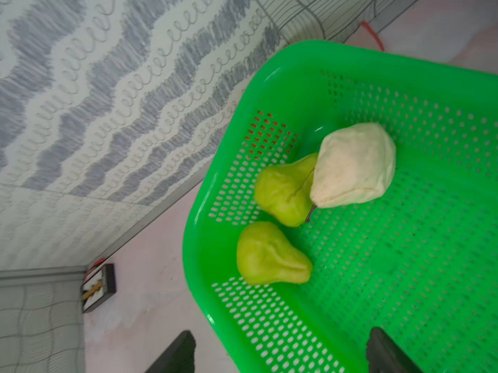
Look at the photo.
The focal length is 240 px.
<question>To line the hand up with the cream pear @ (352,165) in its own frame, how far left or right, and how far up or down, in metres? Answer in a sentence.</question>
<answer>To center the cream pear @ (352,165) on the tool axis, the gripper moves 0.062 m to the right and 0.027 m up.</answer>
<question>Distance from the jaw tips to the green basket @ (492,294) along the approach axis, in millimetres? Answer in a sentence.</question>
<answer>The fingertips would draw level with the green basket @ (492,294) after a forward move of 84 mm.</answer>
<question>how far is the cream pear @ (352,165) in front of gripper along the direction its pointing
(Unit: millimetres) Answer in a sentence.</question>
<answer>The remaining forward travel before the fingers are even with the cream pear @ (352,165) is 135 mm.</answer>
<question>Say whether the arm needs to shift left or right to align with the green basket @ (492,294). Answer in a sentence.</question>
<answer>With respect to the fingers, the green basket @ (492,294) is located on the right.</answer>
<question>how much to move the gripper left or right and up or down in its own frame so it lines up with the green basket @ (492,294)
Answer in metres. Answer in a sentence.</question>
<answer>To center the green basket @ (492,294) on the tool axis, the gripper moves 0.176 m to the right and 0.059 m down.</answer>
